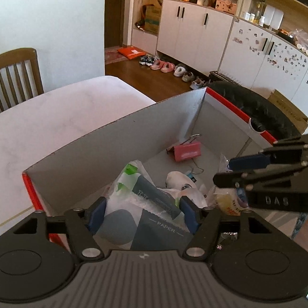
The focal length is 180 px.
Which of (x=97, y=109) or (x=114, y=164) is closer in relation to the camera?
(x=114, y=164)

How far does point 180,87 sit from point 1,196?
2.028 meters

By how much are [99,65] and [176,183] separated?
1169mm

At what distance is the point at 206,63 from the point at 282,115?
165.3 cm

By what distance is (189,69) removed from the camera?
2060mm

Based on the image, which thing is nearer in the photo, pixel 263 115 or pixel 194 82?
pixel 263 115

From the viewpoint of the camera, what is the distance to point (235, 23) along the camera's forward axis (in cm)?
124.6

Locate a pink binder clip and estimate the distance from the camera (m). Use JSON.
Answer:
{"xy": [187, 151], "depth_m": 0.286}

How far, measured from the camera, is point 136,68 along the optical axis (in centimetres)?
218.0

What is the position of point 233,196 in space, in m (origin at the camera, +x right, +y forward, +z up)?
(0.107, 0.217, -0.055)

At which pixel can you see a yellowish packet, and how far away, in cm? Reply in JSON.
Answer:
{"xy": [228, 201], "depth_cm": 22.0}

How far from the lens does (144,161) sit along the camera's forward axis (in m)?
0.289

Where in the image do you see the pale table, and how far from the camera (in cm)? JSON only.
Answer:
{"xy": [27, 130], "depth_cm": 30.1}

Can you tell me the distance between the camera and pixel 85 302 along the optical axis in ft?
0.109

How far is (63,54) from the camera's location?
85.9 centimetres

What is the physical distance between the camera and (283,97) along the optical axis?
48.34 inches

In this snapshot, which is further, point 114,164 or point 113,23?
point 113,23

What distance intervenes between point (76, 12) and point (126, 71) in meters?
1.399

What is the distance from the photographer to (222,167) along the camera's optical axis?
0.786 ft

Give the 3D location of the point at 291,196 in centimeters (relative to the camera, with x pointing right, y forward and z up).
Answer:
(9.0, 8.8, -2.7)

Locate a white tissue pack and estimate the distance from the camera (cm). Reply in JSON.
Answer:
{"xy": [122, 213], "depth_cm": 13.2}
